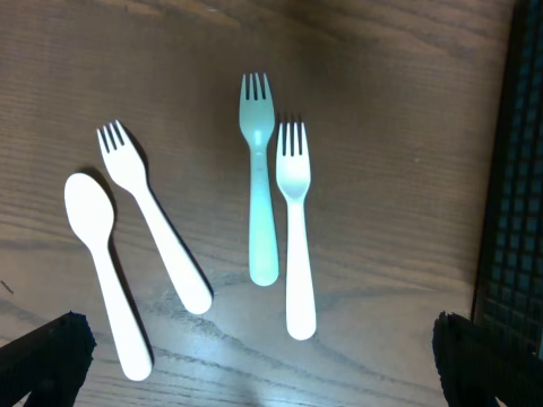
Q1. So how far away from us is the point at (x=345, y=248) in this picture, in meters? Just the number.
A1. 0.283

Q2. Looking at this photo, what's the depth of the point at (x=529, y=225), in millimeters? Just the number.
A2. 235

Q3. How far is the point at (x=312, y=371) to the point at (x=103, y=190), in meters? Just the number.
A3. 0.211

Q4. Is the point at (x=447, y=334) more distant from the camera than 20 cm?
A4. no

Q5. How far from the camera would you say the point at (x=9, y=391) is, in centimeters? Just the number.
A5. 6.5

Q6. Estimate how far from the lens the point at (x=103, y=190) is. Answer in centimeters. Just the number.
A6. 27.3

